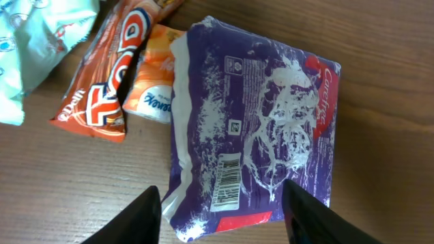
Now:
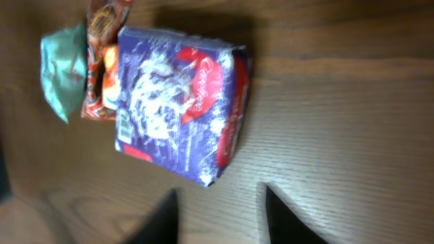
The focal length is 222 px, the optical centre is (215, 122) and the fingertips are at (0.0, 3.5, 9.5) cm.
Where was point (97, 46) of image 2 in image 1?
[154, 20]
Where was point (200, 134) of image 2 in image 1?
[325, 149]
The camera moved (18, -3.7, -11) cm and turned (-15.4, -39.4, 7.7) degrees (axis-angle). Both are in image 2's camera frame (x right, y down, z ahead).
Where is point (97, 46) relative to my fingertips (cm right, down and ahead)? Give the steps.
Match in image 1: (154, 20)
Lens distortion: small
Corrected for the turn = (154, 20) rotated by (15.4, 39.4, -7.7) degrees = (296, -72)
Parallax in x = 296 - 97 = 199 px
Pixels from centre = 296 - 215 = 81 px
Depth = (focal length × move right - pixels from centre × move ahead) / parallax = (222 × 18 - 81 × (-11)) / 199 = (3996 - (-891)) / 199 = 4887 / 199 = 24.6 cm
Right of the camera = (x - centre x) × depth / focal length = (97 - 215) × 24.6 / 222 = -13.1 cm
Down from the camera = (y - centre y) × depth / focal length = (46 - 122) × 24.6 / 222 = -8.4 cm
Offset = (right, down, depth) - fingertips = (-13.1, -8.4, 24.6) - (0.0, 3.5, 9.5) = (-13.1, -11.9, 15.1) cm
Between the fingers? no
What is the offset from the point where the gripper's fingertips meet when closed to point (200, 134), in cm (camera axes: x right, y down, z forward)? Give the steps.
Match in image 1: (325, 149)
Lens distortion: small
Corrected for the turn = (325, 149) rotated by (15.4, 39.4, -7.7) degrees = (719, 28)
Parallax in x = 719 - 200 = 519 px
Pixels from centre = 719 - 215 = 504 px
Depth = (focal length × move right - pixels from centre × move ahead) / parallax = (222 × 18 - 504 × (-11)) / 519 = (3996 - (-5544)) / 519 = 9540 / 519 = 18.4 cm
Right of the camera = (x - centre x) × depth / focal length = (200 - 215) × 18.4 / 222 = -1.2 cm
Down from the camera = (y - centre y) × depth / focal length = (134 - 122) × 18.4 / 222 = 1.0 cm
Offset = (right, down, depth) - fingertips = (-1.2, 1.0, 18.4) - (0.0, 3.5, 9.5) = (-1.2, -2.5, 8.9) cm
Between the fingers? no
